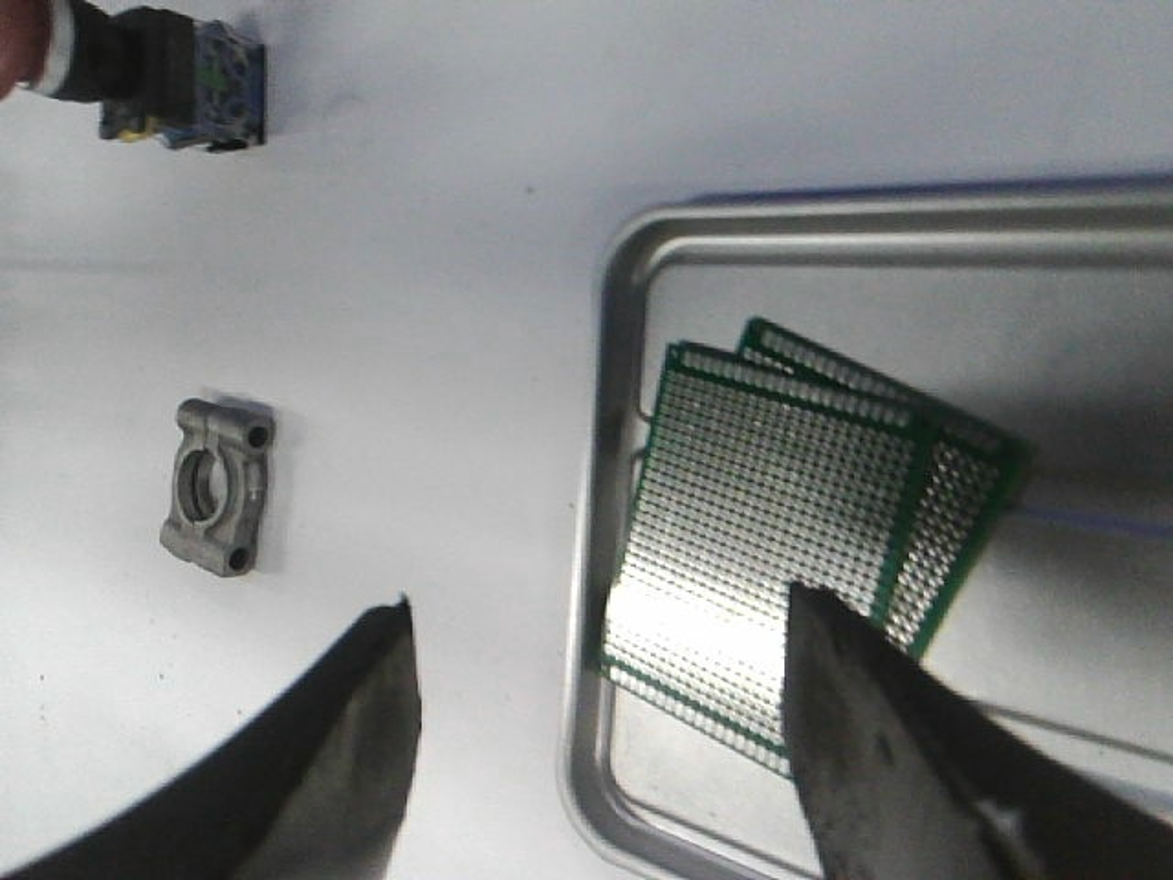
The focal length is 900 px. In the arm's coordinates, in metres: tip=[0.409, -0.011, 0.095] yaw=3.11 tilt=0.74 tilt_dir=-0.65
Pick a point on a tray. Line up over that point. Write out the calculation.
Tray: at (1019, 303)
Going straight down, the gripper lands at: (837, 581)
Gap right in the image ≈ 0.036 m
Gap up in the image ≈ 0.053 m
Image right, in the arm's axes = (cos(yaw), sin(yaw)) = (cos(3.11), sin(3.11)) = (-1.000, 0.032)
Image up, in the arm's axes = (-sin(yaw), cos(yaw)) = (-0.032, -1.000)
Move = gap right · image right + gap up · image up = 0.036 · (-1.000, 0.032) + 0.053 · (-0.032, -1.000) = (-0.038, -0.052) m
Goal = tip + move = (0.409, -0.011) + (-0.038, -0.052) = (0.371, -0.063) m
Distance to move = √((-0.038)² + (-0.052)²) = 0.064 m
Lined up before the move (within 0.02 m)? 0.064 ≥ 0.02, so no
